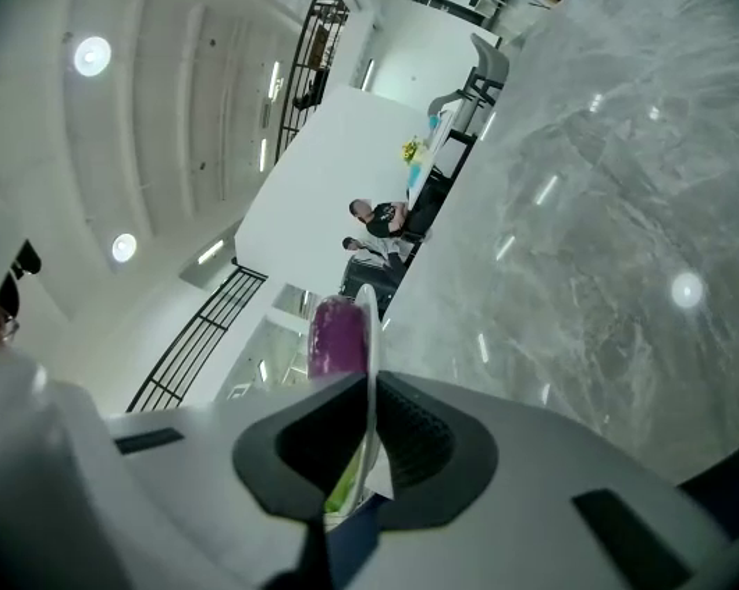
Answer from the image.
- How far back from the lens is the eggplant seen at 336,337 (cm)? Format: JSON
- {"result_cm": 16}
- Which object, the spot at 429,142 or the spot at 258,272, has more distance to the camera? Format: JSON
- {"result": "spot at 258,272"}
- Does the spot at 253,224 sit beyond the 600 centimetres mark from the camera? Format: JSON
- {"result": false}
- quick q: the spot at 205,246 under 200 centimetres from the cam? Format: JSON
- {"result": false}
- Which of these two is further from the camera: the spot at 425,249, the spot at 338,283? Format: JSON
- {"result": "spot at 338,283"}
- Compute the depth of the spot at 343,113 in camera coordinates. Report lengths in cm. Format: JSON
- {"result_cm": 228}
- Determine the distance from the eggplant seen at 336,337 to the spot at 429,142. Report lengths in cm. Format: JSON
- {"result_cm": 151}
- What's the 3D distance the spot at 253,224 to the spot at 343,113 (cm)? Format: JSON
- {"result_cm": 273}
